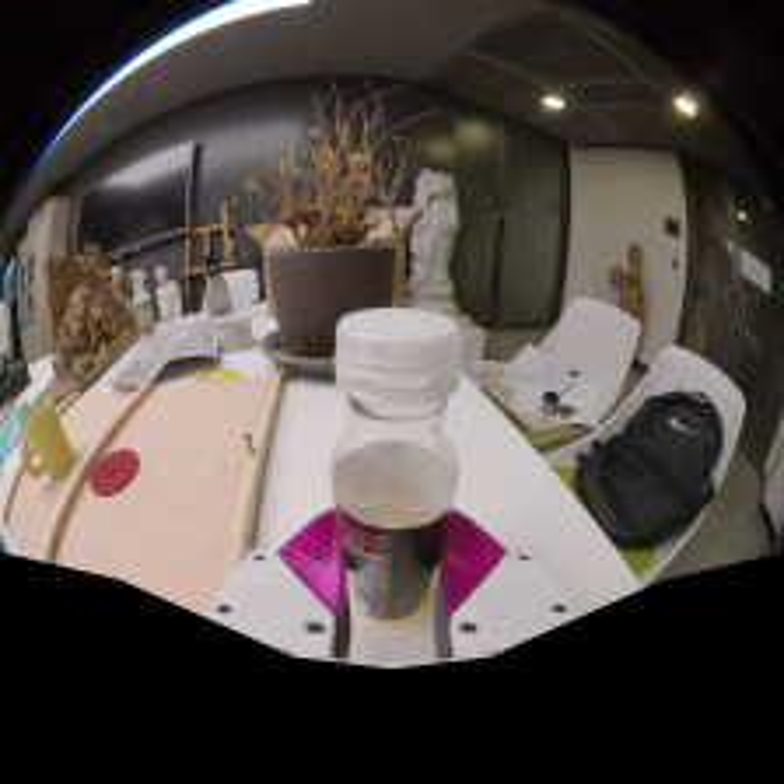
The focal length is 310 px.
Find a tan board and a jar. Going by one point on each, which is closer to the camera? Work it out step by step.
Tan board: at (187, 519), depth ≈ 21.6 cm
Jar: at (393, 467), depth ≈ 9.3 cm
Depths: 9.3 < 21.6
Closer: jar
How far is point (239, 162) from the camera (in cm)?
169.8
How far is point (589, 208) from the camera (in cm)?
258.8
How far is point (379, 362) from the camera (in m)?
0.078
